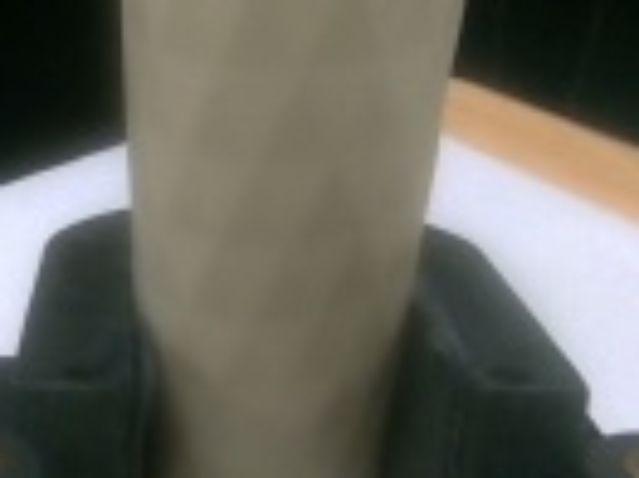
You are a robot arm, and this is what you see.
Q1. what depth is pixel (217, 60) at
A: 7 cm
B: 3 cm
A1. A

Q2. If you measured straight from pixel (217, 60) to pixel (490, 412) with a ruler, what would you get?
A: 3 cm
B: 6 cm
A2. A

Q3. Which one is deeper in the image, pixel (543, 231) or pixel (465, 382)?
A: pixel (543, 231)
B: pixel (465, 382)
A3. A

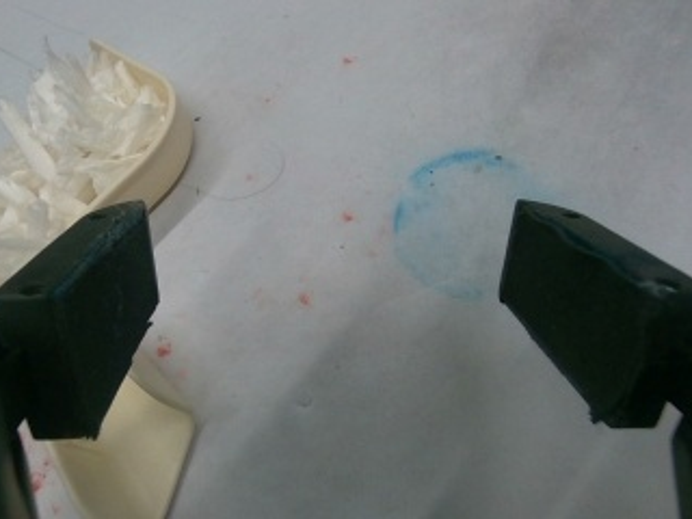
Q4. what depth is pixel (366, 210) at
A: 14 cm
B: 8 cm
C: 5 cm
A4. A

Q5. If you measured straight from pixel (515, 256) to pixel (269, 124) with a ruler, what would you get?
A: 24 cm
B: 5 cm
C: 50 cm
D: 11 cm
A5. D

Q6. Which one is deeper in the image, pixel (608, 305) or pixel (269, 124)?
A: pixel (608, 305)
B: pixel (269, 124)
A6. B

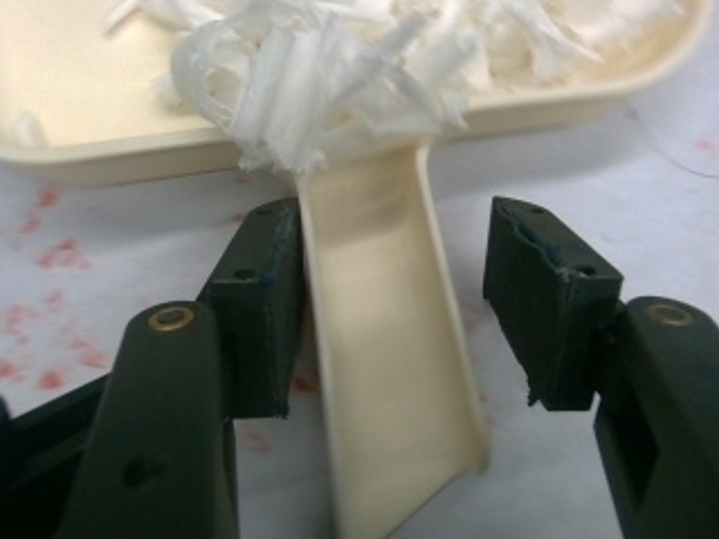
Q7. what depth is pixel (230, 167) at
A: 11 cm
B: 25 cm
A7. A

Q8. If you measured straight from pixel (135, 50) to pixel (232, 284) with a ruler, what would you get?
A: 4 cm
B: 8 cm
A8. B

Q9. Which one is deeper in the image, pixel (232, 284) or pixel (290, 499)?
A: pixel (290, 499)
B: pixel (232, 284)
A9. A

